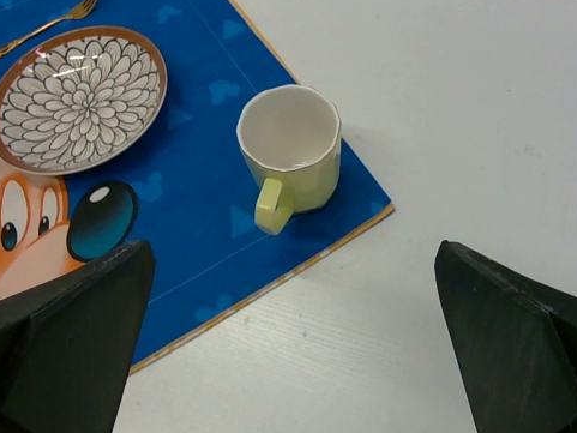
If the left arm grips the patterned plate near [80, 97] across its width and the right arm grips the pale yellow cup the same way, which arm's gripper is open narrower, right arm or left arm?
right arm

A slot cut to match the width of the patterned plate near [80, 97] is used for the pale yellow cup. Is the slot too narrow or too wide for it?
too wide

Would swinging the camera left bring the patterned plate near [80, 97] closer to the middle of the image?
yes

